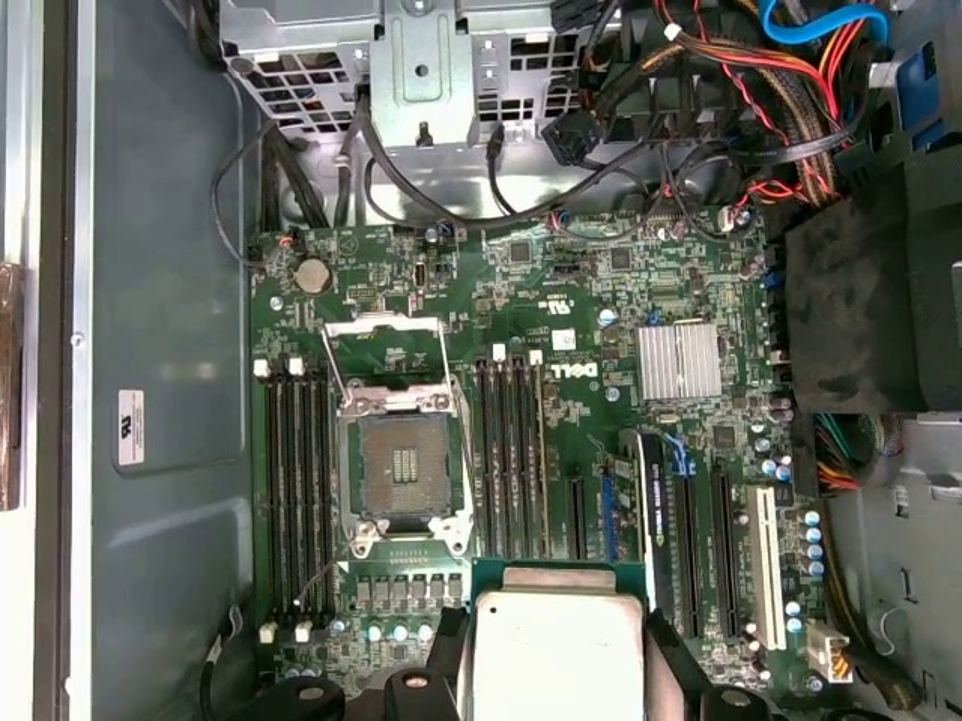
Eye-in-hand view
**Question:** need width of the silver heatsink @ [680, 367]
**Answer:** Around 4 cm across.

